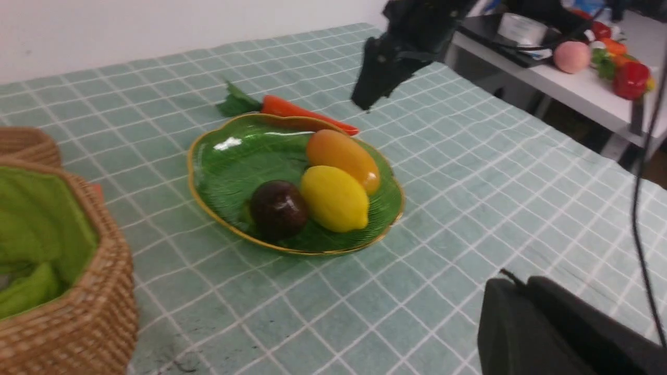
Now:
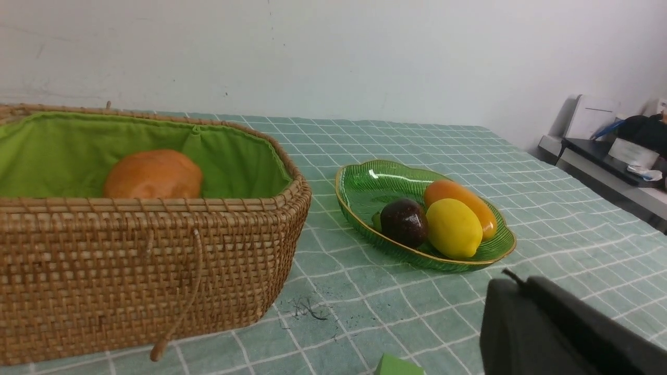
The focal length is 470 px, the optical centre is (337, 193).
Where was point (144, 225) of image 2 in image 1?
out of view
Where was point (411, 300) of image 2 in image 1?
[297, 305]
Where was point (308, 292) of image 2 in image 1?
[171, 338]
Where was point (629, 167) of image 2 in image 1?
[519, 46]
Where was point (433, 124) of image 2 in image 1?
[311, 33]
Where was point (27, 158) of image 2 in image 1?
out of view
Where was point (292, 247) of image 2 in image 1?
[124, 320]
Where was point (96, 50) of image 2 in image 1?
out of view
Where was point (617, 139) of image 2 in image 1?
[505, 14]
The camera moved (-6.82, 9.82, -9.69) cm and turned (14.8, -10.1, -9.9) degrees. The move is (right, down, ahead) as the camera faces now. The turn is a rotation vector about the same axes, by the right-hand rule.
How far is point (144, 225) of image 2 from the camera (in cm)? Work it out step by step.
Same point in image 1: out of view, so can't triangulate
Depth ≈ 31.4 cm
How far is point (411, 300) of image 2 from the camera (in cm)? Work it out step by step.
Same point in image 1: (297, 305)
Lens distortion: small
Without the rotation = (297, 305) rotated by (-14.8, 10.1, 9.9) degrees = (348, 442)
Shift in y = 442 - 300 = 142 px
Pixels from centre = 442 - 193 = 249 px
Depth = (focal length × move down - pixels from centre × move ahead) / shift = (470 × 9.82 - 249 × (-9.69)) / 142 = (4615.4 - (-2412.81)) / 142 = 7028.21 / 142 = 49.5 cm
